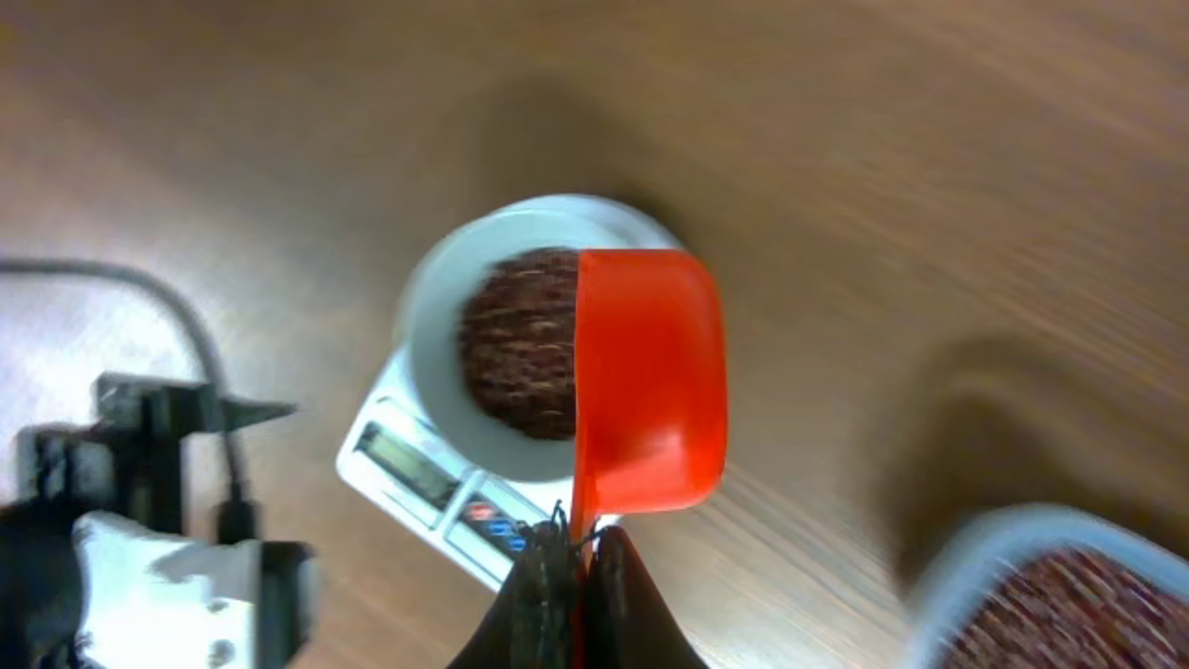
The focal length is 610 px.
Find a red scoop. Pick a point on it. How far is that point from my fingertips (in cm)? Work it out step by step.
Where the fingertips would meet: pixel (588, 554), depth: about 9.5 cm
Red scoop: pixel (649, 389), depth: about 9.3 cm
Forward = object depth - fingertip depth = 9.3 - 9.5 = -0.2 cm
Right of the fingertips: about 0.9 cm
Down from the fingertips: about -2.6 cm
Distance = sqrt(forward^2 + right^2 + down^2) = sqrt((-0.2)^2 + 0.9^2 + (-2.6)^2) = 2.8 cm
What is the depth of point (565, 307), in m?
0.30
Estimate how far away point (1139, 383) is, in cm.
29.6
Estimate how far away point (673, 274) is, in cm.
10.2
